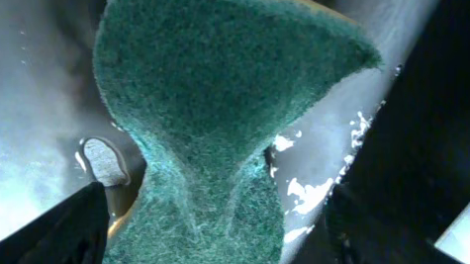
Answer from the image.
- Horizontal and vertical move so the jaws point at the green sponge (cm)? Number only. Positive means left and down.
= [-0.2, -4.9]
